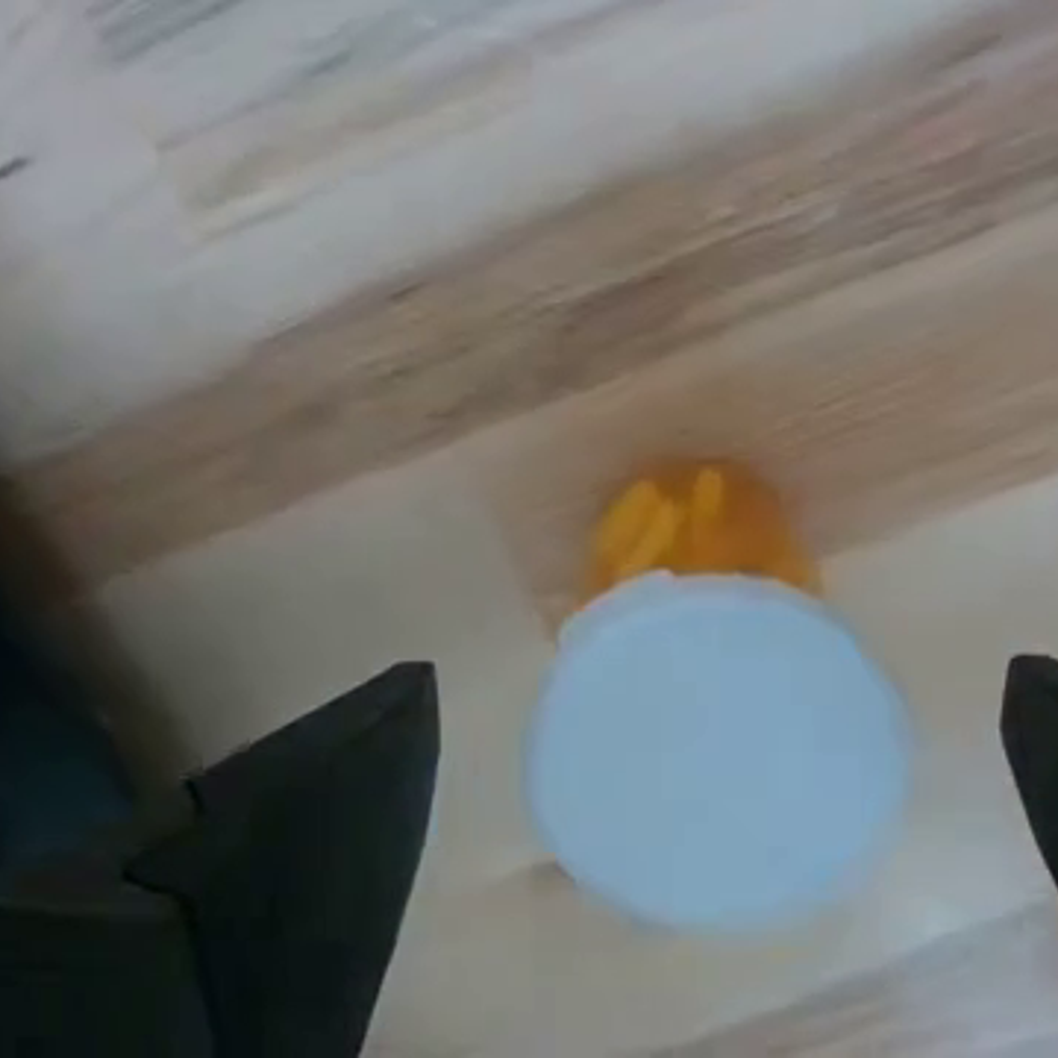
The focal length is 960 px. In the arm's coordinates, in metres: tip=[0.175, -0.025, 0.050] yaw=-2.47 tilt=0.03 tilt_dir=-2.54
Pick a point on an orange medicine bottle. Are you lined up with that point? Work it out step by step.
Orange medicine bottle: at (712, 747)
Where the gripper would land: (723, 704)
Offset right in the image ≈ -0.002 m
Offset up in the image ≈ 0.000 m
Image right, in the arm's axes = (cos(yaw), sin(yaw)) = (cos(-2.47), sin(-2.47)) = (-0.783, -0.622)
Image up, in the arm's axes = (-sin(yaw), cos(yaw)) = (0.622, -0.783)
Move = offset right · image right + offset up · image up = -0.002 · (-0.783, -0.622) + 0.000 · (0.622, -0.783) = (0.002, 0.001) m
New position = tip + move = (0.175, -0.025) + (0.002, 0.001) = (0.177, -0.024) m
Length of the move = √(0.002² + 0.001²) = 0.002 m
Lined up (within 0.02 m)? 0.002 < 0.02, so yes
